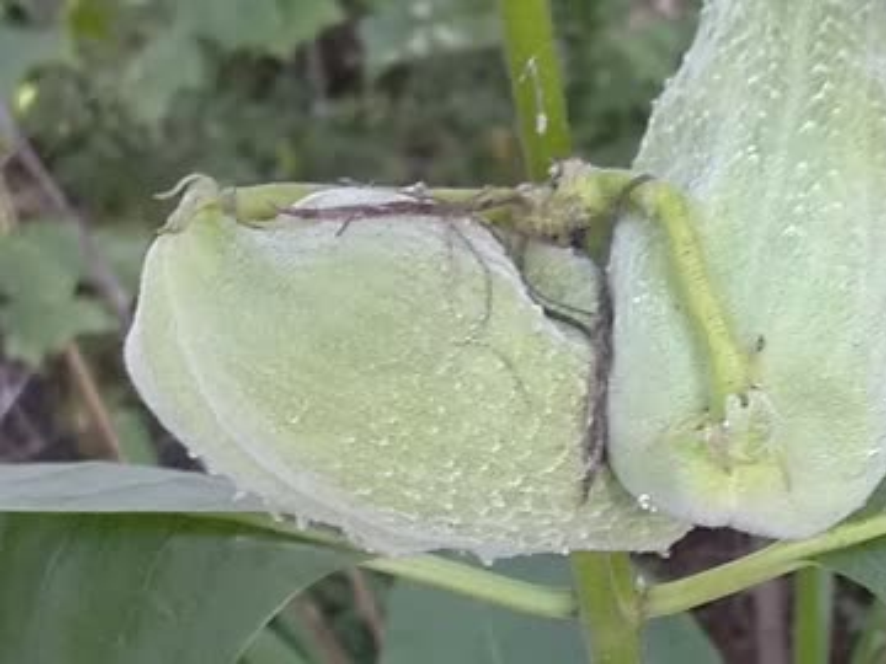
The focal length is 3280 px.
How distant is the spot at (247, 313) from the spot at (700, 402)? Measure in inches.
Answer: Estimated: 2 inches.
Estimate the distance between the camera and the green stem at (680, 266). Measure in inches.
Answer: Its depth is about 15 inches.
How far is the green seed pod at (377, 379) from where the picture was taken? Measure in inches.
Answer: I'd say 15 inches.
Distance of the spot at (542, 303) from the lens? Measure in inches.
Answer: Close to 16 inches.
Depth to the spot at (700, 402), please. Measure in inches.
Answer: Close to 15 inches.
So how far away from us is the spot at (422, 407) in this picture? Measure in inches.
Answer: Looks like 15 inches.
The spot at (247, 313) is how far from the camera? Measure in inches.
Answer: Estimated at 15 inches.
